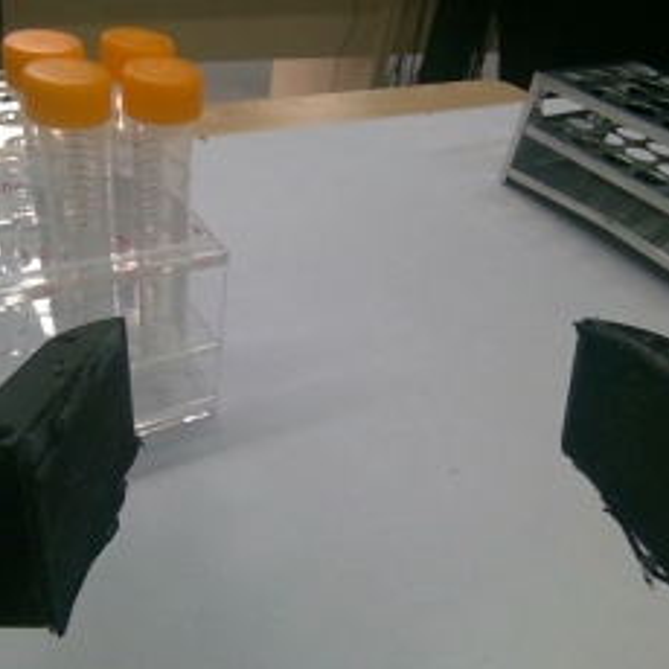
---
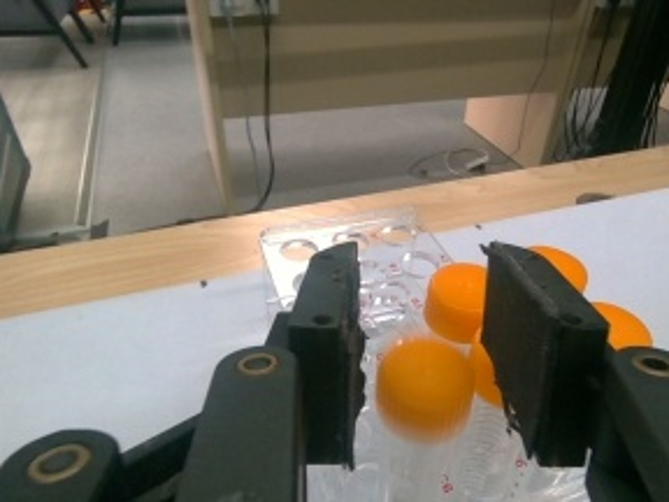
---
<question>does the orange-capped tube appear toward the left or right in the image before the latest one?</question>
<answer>Left</answer>
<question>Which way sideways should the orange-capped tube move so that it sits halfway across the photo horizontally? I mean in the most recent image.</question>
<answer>Left</answer>
